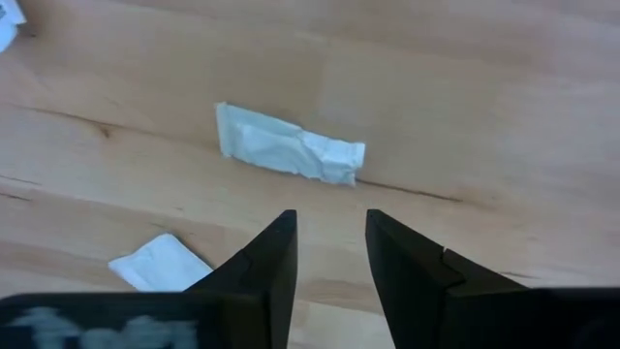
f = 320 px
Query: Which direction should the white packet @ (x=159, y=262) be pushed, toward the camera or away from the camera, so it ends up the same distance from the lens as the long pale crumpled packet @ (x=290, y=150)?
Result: toward the camera
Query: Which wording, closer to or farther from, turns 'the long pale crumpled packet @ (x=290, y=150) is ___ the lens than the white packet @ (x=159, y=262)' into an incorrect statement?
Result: farther from
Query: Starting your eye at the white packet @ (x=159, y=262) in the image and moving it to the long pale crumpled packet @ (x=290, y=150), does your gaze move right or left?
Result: right
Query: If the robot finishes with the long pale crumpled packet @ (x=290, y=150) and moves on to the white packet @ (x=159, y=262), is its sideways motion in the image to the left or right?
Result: left
